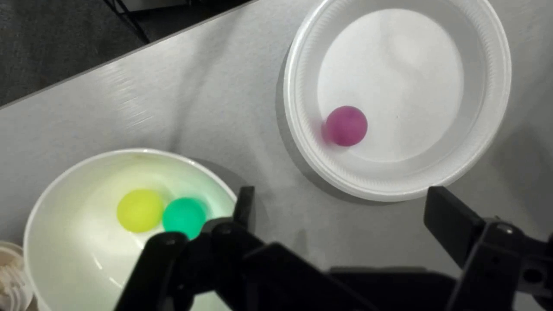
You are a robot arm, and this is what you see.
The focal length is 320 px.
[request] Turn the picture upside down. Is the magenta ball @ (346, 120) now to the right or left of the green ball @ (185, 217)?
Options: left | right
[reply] left
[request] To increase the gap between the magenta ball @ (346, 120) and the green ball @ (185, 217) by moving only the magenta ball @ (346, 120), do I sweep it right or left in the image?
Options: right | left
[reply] right
